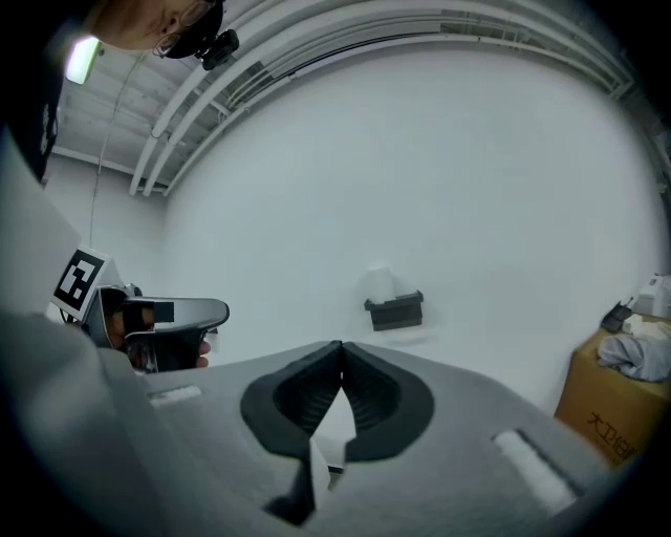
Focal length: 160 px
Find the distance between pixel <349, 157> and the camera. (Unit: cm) I'd say 58.2 cm.
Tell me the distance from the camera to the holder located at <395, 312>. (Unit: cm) About 45.6 cm from the camera.
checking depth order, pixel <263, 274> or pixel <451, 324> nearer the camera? Pixel <451, 324> is nearer.
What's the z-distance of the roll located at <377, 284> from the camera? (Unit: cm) 48.0 cm, roughly.
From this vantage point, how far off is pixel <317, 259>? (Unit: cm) I'd say 60.6 cm.
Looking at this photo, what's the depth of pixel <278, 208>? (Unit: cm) Looks like 68.4 cm.
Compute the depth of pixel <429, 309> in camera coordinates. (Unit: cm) The camera is 46.6 cm from pixel <429, 309>.
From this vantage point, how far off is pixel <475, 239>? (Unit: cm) The depth is 42.3 cm.
